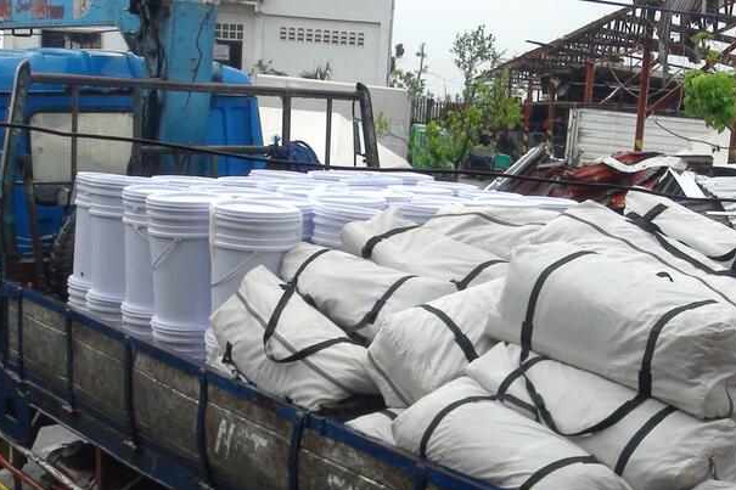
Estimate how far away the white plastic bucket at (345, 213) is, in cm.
470.3
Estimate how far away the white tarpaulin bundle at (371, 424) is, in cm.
351.0
